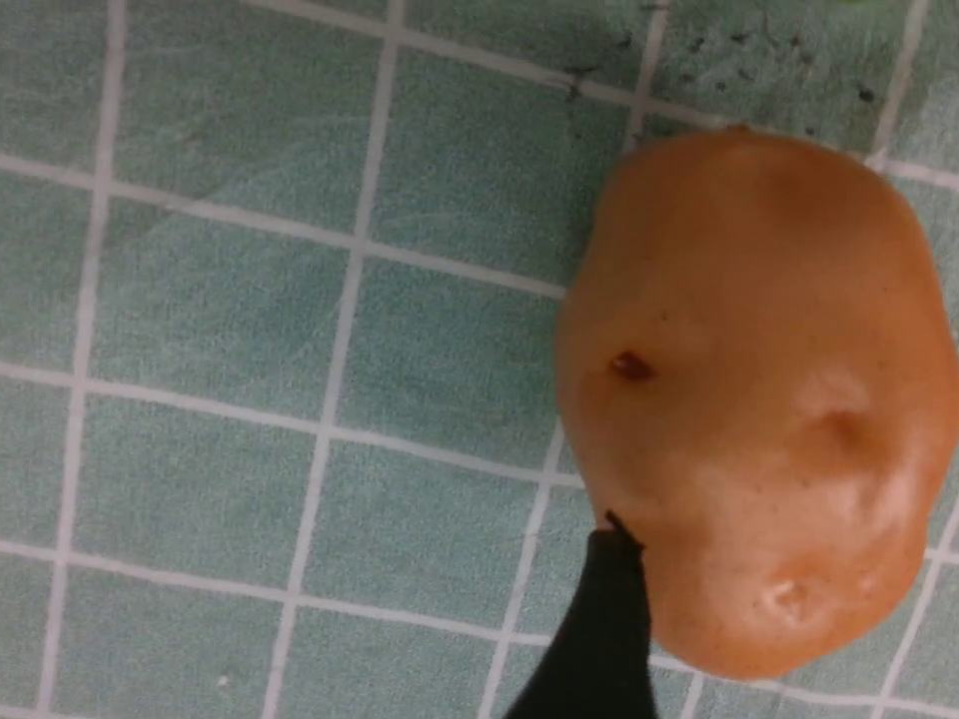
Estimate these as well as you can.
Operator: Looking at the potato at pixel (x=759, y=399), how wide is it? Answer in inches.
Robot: 2.5 inches
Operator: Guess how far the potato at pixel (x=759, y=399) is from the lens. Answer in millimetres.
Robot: 130 millimetres
